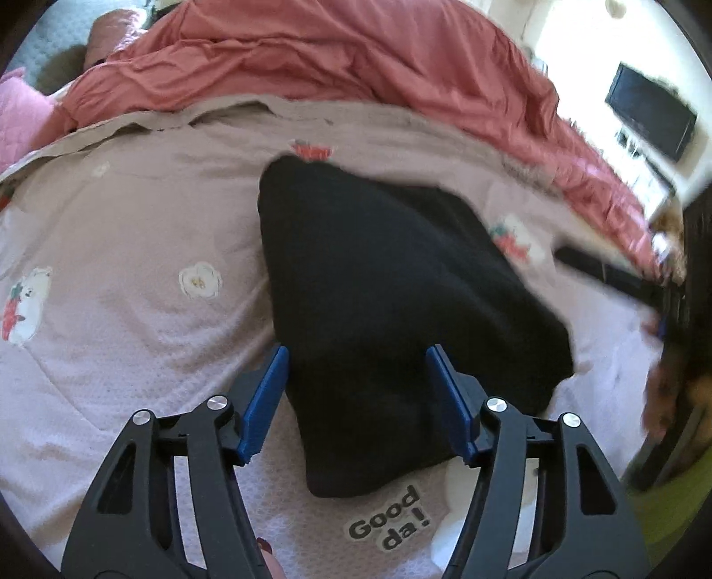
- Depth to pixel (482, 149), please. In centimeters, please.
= 47.2
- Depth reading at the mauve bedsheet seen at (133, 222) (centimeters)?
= 19.5
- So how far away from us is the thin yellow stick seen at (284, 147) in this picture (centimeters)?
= Not in the image.
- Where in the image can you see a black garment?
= (392, 311)
